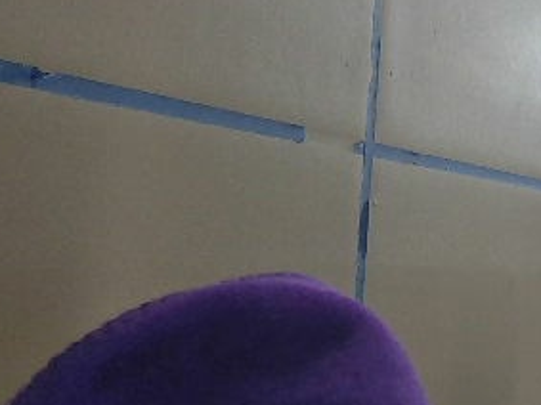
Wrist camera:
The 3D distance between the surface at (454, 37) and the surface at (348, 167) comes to 0.18 m.
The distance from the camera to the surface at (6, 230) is 0.40 m.
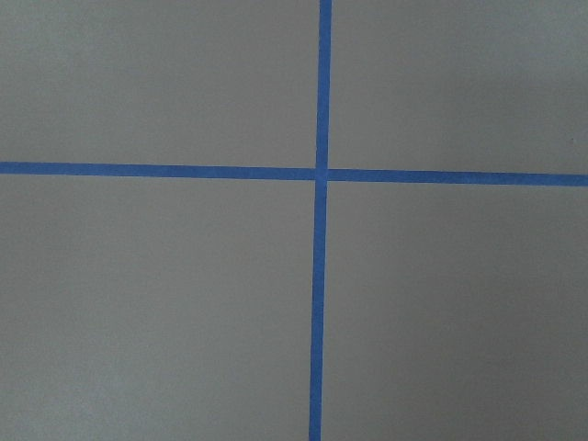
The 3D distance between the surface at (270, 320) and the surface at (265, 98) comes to 0.18 m.
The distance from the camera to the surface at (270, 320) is 0.35 m.
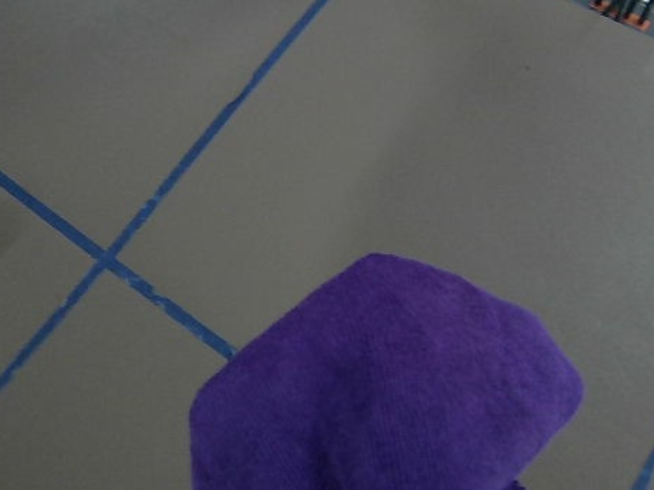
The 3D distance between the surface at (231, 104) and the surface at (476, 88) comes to 0.20 m.
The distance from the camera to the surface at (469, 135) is 0.52 m.
